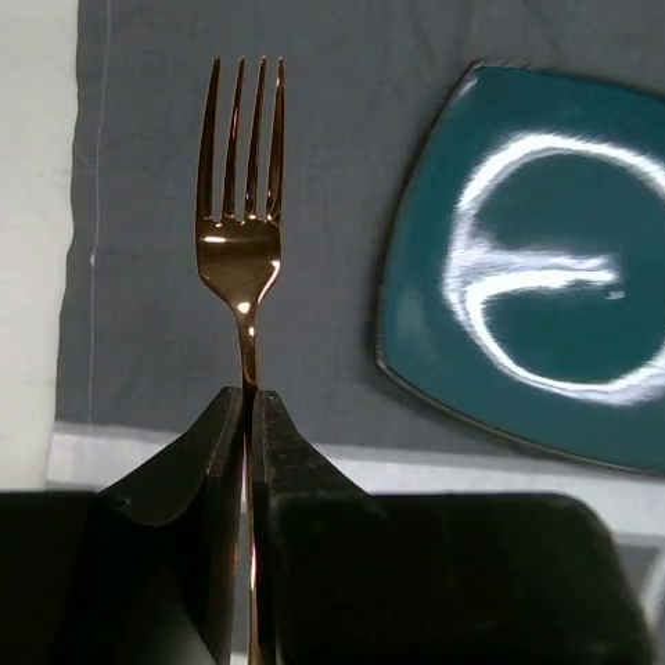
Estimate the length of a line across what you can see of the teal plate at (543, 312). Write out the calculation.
Actual size ≈ 17.9 cm
Edge pixels: (534, 443), (594, 80)
Apparent size = sqrt((594 - 534)^2 + (443 - 80)^2) = 368 px
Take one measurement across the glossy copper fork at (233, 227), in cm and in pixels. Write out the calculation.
Actual size ≈ 2.2 cm
Edge pixels: (195, 226), (278, 229)
Apparent size = sqrt((278 - 195)^2 + (229 - 226)^2) = 83 px
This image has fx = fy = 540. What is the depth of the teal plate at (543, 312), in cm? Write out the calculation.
Depth = focal length * actual size / apparent size = 540 * 17.9 / 368 = 26.3 cm
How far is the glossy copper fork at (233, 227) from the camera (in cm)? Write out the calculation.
Depth = focal length * actual size / apparent size = 540 * 2.2 / 83 = 14.3 cm
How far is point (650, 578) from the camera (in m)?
0.255
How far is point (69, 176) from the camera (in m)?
0.298
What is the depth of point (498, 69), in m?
0.262
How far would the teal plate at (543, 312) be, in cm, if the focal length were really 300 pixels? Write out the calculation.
Depth = focal length * actual size / apparent size = 300 * 17.9 / 368 = 14.6 cm
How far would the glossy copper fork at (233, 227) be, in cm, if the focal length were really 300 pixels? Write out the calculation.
Depth = focal length * actual size / apparent size = 300 * 2.2 / 83 = 8.0 cm
